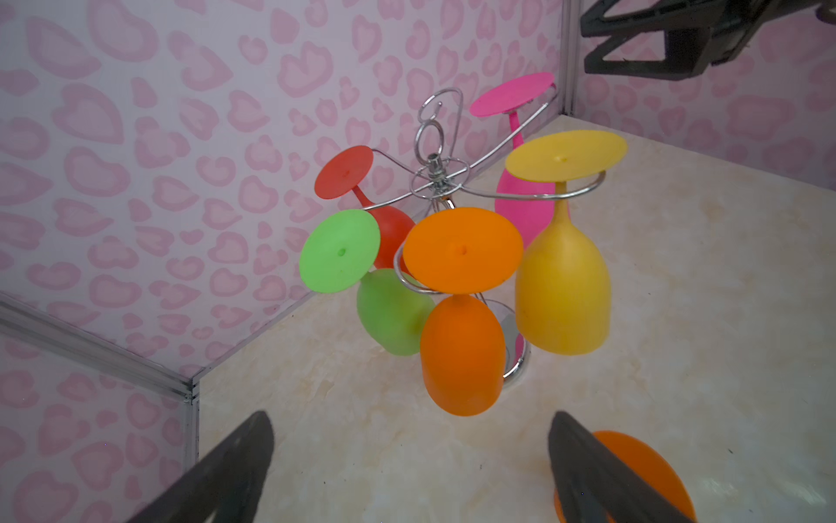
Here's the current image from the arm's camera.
To be level with the disc at 341,247, the gripper must still advance 16.5 centimeters.
The lateral offset of the disc at 341,247 from the gripper fingertips is 5.3 centimeters left.
